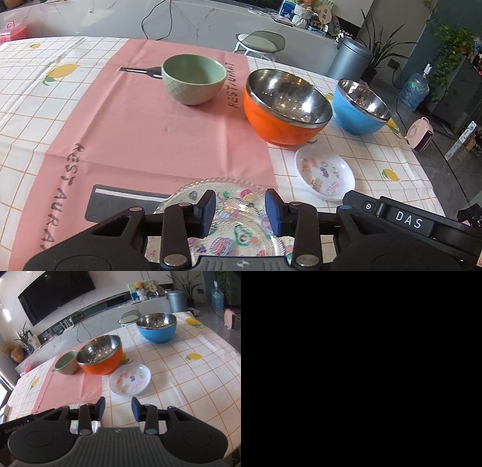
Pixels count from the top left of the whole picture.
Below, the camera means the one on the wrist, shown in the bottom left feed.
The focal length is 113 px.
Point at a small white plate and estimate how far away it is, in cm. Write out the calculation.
Pixel: (129, 382)
Opposite edges: (109, 386), (150, 374)
Size in pixels = √((150 − 109)² + (386 − 374)²) = 43 px
Real size ≈ 9.5 cm
Depth = focal length × real size ÷ size in pixels = 113 × 9.5 ÷ 43 = 25.0 cm
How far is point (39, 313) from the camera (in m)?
1.229
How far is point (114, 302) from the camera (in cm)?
143.6
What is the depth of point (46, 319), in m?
1.401
